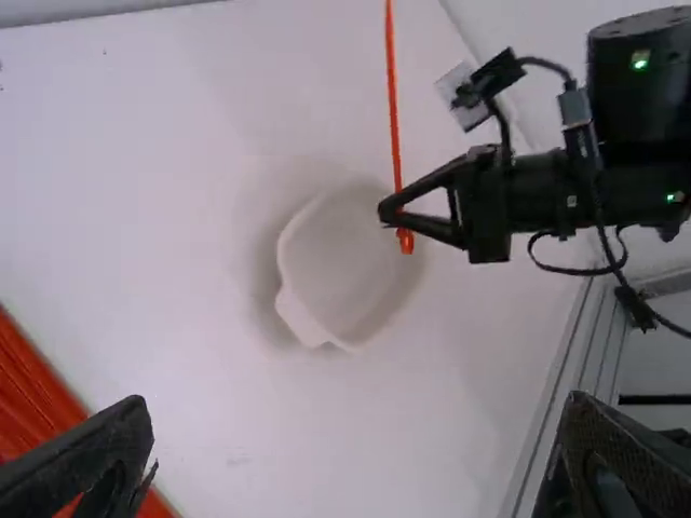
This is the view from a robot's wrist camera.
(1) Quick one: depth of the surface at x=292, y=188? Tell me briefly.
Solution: Maybe 45.4 cm.
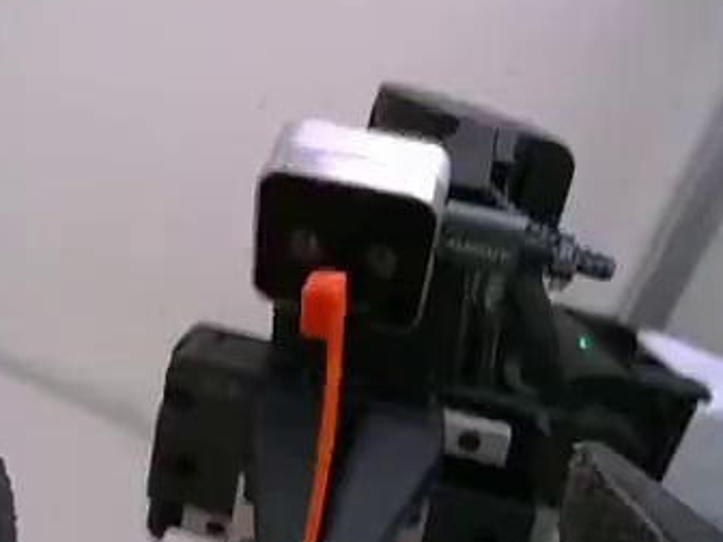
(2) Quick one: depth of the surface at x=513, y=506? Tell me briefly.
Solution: Maybe 23.0 cm.
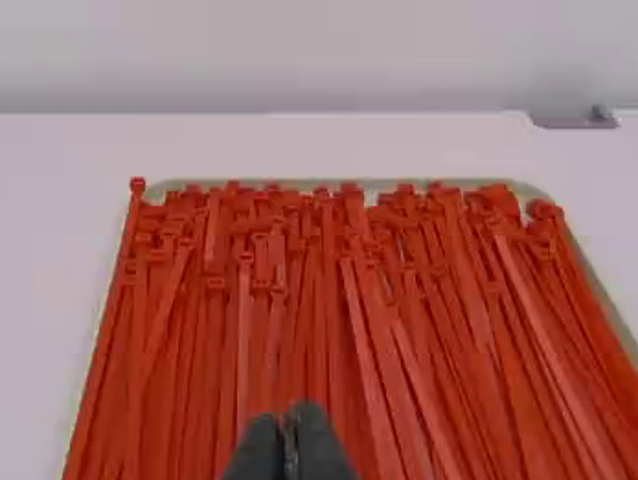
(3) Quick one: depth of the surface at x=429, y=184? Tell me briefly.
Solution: Maybe 46.6 cm.
